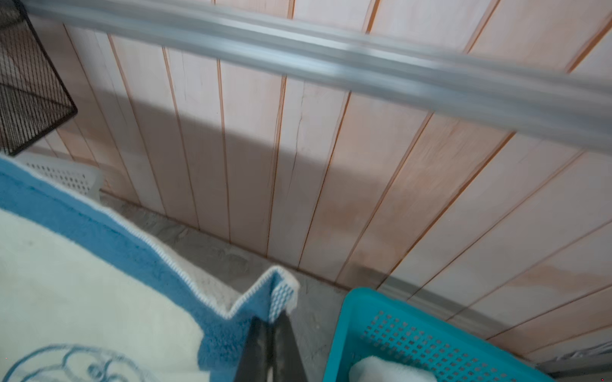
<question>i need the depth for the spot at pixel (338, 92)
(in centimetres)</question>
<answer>about 25.2 cm</answer>
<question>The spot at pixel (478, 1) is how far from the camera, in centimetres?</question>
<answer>about 18.6 cm</answer>
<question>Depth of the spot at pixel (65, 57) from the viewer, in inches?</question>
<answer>about 11.4 in</answer>
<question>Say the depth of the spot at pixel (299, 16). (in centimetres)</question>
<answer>about 21.2 cm</answer>
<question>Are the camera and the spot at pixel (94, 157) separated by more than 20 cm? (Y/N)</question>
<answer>Y</answer>
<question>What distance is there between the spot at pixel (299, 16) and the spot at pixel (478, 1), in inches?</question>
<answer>about 4.9 in</answer>
